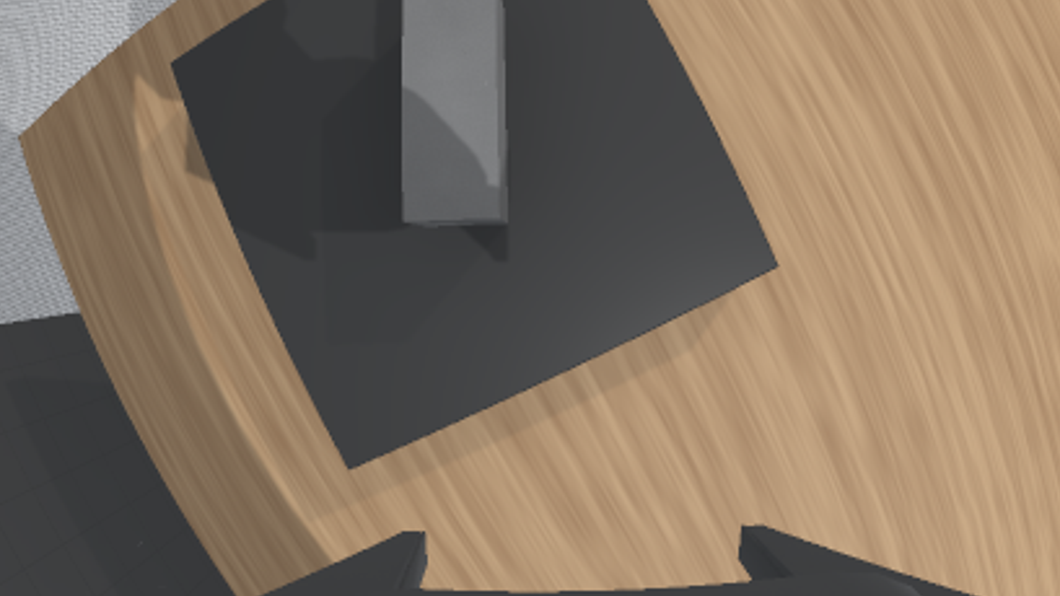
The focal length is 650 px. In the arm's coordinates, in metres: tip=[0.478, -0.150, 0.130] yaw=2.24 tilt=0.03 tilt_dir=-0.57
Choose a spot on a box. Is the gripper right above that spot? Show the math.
Box: pixel (579, 172)
Spot straight below the gripper: (568, 389)
Offset right in the picture ≈ 0.003 m
Offset up in the picture ≈ 0.088 m
Picture right, in the arm's axes = (cos(yaw), sin(yaw)) = (cos(2.24), sin(2.24)) = (-0.620, 0.784)
Picture up, in the arm's axes = (-sin(yaw), cos(yaw)) = (-0.784, -0.620)
Move = offset right * picture right + offset up * picture up = 0.003 * (-0.620, 0.784) + 0.088 * (-0.784, -0.620) = (-0.071, -0.052) m
Goal = tip + move = (0.478, -0.150) + (-0.071, -0.052) = (0.407, -0.202) m
Distance to move = sqrt((-0.071)^2 + (-0.052)^2) = 0.088 m
Lined up (within 0.02 m)? 0.088 >= 0.02, so no
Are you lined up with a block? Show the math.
Block: pixel (454, 99)
Spot straight below the gripper: (568, 389)
Offset right in the picture ≈ -0.037 m
Offset up in the picture ≈ 0.106 m
Picture right, in the arm's axes = (cos(yaw), sin(yaw)) = (cos(2.24), sin(2.24)) = (-0.620, 0.784)
Picture up, in the arm's axes = (-sin(yaw), cos(yaw)) = (-0.784, -0.620)
Move = offset right * picture right + offset up * picture up = -0.037 * (-0.620, 0.784) + 0.106 * (-0.784, -0.620) = (-0.060, -0.095) m
Goal = tip + move = (0.478, -0.150) + (-0.060, -0.095) = (0.418, -0.245) m
Distance to move = sqrt((-0.060)^2 + (-0.095)^2) = 0.112 m
Lined up (within 0.02 m)? 0.112 >= 0.02, so no
